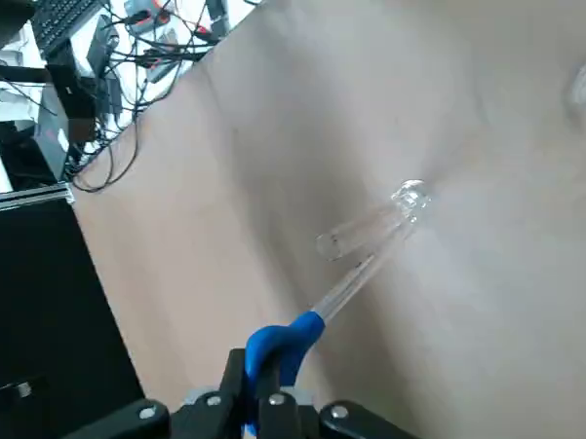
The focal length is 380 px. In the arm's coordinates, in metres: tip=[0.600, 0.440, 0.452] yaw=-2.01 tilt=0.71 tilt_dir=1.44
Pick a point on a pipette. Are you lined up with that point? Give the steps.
Pipette: pixel (286, 343)
Going straight down, the gripper lands at: (325, 316)
Offset right in the image ~ 0.008 m (measured parallel to the ground, though from here the point appears left of the landing spot)
Offset up in the image ~ 0.009 m (measured parallel to the ground, though from here the point appears below the landing spot)
Image right, in the arm's axes = (cos(yaw), sin(yaw)) = (cos(-2.01), sin(-2.01)) = (-0.425, -0.905)
Image up, in the arm's axes = (-sin(yaw), cos(yaw)) = (0.905, -0.425)
Move = offset right * image right + offset up * image up = 0.008 * (-0.425, -0.905) + 0.009 * (0.905, -0.425) = (0.005, -0.011) m
Target = tip + move = (0.600, 0.440) + (0.005, -0.011) = (0.605, 0.429) m
Distance to move = sqrt(0.005**2 + (-0.011)**2) = 0.012 m
Lined up (within 0.02 m)? 0.012 < 0.02, so yes
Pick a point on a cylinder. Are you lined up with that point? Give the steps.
Cylinder: pixel (372, 224)
Going straight down, the gripper lands at: (325, 316)
Offset right in the image ~ -0.097 m (measured parallel to the ground, though from here the point appears right of the landing spot)
Offset up in the image ~ -0.029 m (measured parallel to the ground, though from here the point appears above the landing spot)
Image right, in the arm's axes = (cos(yaw), sin(yaw)) = (cos(-2.01), sin(-2.01)) = (-0.425, -0.905)
Image up, in the arm's axes = (-sin(yaw), cos(yaw)) = (0.905, -0.425)
Move = offset right * image right + offset up * image up = -0.097 * (-0.425, -0.905) + (-0.029) * (0.905, -0.425) = (0.015, 0.100) m
Target = tip + move = (0.600, 0.440) + (0.015, 0.100) = (0.615, 0.540) m
Distance to move = sqrt(0.015**2 + 0.100**2) = 0.101 m
Lined up (within 0.02 m)? 0.101 >= 0.02, so no
